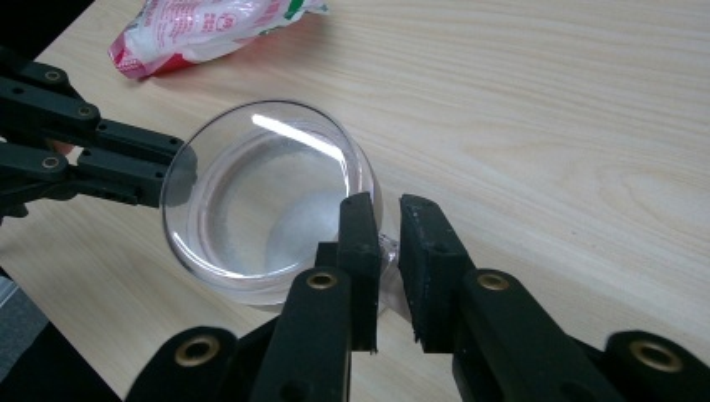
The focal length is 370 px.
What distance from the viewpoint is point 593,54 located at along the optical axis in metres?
0.243

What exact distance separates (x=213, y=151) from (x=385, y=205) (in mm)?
117

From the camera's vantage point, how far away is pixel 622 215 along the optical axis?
196 mm

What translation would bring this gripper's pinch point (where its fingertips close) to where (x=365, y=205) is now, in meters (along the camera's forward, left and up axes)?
(-0.014, 0.006, 0.005)

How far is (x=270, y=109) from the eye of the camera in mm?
145

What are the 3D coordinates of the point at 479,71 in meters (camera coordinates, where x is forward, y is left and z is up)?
(0.260, -0.090, 0.093)

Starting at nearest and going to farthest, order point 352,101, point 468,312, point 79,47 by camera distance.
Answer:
point 468,312 → point 352,101 → point 79,47

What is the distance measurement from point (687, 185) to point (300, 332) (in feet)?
0.771

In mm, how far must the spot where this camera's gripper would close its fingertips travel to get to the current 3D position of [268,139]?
62

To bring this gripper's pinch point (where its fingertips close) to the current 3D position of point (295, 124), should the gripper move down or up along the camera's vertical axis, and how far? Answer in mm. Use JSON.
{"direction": "up", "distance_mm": 36}

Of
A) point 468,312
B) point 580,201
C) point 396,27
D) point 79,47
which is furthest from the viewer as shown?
point 79,47

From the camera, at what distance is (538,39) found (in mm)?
260

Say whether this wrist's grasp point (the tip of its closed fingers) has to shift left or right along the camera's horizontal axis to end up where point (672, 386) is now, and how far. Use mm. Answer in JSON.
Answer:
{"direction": "right", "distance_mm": 34}

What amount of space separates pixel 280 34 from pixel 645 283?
1.069ft

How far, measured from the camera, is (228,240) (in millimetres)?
141

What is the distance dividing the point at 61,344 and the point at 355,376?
0.949ft

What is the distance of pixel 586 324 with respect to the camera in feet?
0.588

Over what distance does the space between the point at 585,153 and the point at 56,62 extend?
1.748 ft

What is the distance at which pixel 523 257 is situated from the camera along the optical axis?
0.655 feet

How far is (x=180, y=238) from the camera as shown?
13.9 centimetres

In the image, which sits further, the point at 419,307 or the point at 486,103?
the point at 486,103

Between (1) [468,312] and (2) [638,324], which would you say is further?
(2) [638,324]

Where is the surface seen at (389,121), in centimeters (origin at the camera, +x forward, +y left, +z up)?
(26.1, -2.5, 5.7)

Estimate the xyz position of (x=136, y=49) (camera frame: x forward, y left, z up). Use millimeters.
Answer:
(331, 200, 139)

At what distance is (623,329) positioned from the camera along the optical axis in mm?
175

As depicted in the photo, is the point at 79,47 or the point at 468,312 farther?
the point at 79,47

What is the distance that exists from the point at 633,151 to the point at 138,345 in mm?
328
